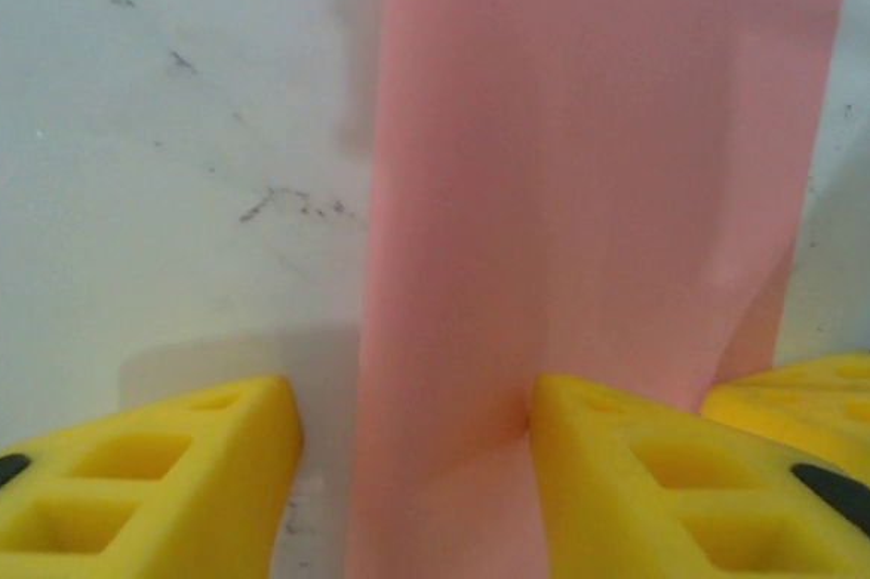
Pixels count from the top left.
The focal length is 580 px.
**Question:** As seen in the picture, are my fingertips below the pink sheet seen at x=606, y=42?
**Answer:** Yes.

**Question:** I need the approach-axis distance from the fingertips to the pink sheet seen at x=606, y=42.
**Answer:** Close to 0.032m.

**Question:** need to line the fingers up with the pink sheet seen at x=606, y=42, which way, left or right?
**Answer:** That's right.

